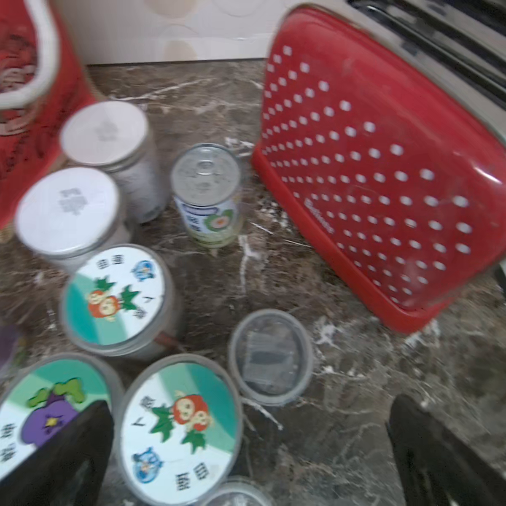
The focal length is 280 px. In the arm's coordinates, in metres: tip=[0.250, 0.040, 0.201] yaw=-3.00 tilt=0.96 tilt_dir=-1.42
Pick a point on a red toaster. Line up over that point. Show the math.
Red toaster: at (395, 184)
Spot straight below the gripper: (253, 414)
Gap right in the image: about 0.101 m
Gap up in the image: about 0.134 m
Image right, in the arm's axes = (cos(yaw), sin(yaw)) = (cos(-3.00), sin(-3.00)) = (-0.990, -0.141)
Image up, in the arm's axes = (-sin(yaw), cos(yaw)) = (0.141, -0.990)
Move = gap right * image right + gap up * image up = 0.101 * (-0.990, -0.141) + 0.134 * (0.141, -0.990) = (-0.081, -0.147) m
Goal = tip + move = (0.250, 0.040) + (-0.081, -0.147) = (0.169, -0.107) m
Length of the move = sqrt((-0.081)^2 + (-0.147)^2) = 0.168 m
Lined up before moving (within 0.02 m)? 0.168 >= 0.02, so no
